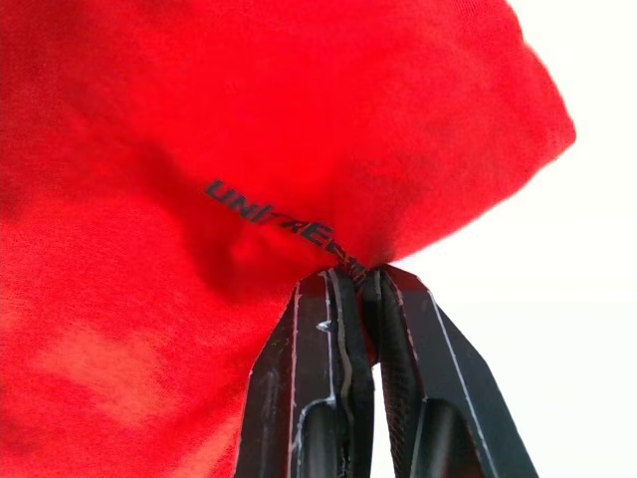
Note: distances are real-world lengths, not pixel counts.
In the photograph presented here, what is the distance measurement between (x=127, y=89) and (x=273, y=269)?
5.8 centimetres

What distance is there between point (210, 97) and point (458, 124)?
0.061 m

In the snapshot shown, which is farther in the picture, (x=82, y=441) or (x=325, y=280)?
(x=82, y=441)

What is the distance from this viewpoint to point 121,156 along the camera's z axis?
0.099m

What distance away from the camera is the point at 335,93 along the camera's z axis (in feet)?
0.311

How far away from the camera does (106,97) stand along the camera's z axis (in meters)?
0.098

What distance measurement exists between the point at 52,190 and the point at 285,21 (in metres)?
0.072

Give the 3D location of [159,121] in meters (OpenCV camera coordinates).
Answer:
(-0.040, -0.029, 0.098)

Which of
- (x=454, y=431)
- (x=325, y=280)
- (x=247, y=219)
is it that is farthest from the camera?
(x=247, y=219)

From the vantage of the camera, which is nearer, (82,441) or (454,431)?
(454,431)

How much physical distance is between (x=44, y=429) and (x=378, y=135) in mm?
117

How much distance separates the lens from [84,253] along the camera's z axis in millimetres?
99

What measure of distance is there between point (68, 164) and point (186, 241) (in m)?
0.036

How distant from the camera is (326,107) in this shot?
0.095 m

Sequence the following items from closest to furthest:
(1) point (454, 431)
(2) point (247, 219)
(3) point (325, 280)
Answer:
(1) point (454, 431)
(3) point (325, 280)
(2) point (247, 219)

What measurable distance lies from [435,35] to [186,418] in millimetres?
116

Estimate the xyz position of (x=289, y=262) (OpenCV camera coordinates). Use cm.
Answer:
(-0.7, 0.6, 9.9)

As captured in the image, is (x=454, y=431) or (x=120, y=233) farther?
(x=120, y=233)

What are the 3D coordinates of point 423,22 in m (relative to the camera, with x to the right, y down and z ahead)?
(0.026, -0.052, 0.093)

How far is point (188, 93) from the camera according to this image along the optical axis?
0.097 m

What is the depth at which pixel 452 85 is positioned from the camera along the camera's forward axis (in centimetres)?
9.4

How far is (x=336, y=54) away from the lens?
94mm

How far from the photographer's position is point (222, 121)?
0.098m
